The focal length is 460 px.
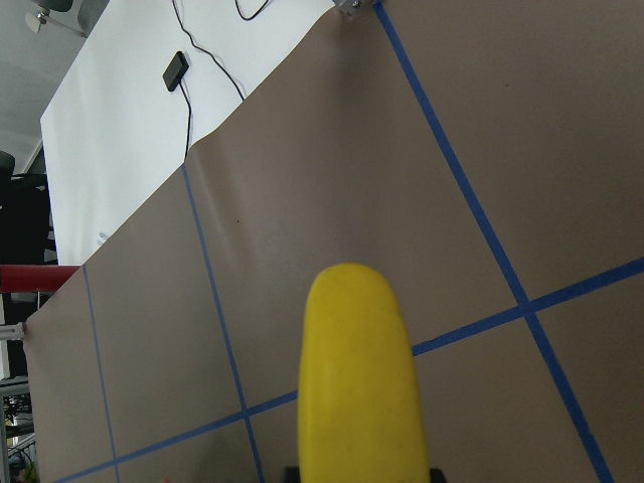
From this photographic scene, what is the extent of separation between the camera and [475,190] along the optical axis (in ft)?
1.421

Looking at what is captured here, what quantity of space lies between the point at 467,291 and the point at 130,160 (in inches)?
36.05

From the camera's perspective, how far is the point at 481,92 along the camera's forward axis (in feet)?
1.420

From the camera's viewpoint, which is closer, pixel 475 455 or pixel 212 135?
pixel 475 455

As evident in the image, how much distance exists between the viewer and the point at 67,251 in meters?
1.310

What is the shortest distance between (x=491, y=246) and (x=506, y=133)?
10.2cm

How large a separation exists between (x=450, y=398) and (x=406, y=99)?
30.4 centimetres

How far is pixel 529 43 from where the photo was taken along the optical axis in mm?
406

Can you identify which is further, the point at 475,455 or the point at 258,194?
the point at 258,194

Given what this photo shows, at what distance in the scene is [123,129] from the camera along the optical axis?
112.4 cm

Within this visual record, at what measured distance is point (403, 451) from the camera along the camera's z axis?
0.406 ft

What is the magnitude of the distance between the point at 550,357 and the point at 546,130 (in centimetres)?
19.1

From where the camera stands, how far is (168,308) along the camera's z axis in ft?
2.520

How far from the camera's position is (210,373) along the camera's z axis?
0.685m

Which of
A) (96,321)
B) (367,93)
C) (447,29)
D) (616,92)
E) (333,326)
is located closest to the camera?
(333,326)

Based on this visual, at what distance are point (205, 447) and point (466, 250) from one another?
49.5cm

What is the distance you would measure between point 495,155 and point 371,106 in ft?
0.512

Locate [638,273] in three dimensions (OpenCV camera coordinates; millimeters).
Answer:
(237, 25, 347)

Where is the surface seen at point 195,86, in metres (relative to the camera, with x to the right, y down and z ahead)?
(-0.254, -0.308, 0.930)

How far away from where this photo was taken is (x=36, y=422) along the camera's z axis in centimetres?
112.4

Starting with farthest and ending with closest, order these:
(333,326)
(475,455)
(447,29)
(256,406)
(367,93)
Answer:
(256,406), (367,93), (447,29), (475,455), (333,326)

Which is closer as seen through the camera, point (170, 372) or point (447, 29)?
point (447, 29)

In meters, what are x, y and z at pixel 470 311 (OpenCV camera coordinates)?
(0.137, 0.066, 0.431)
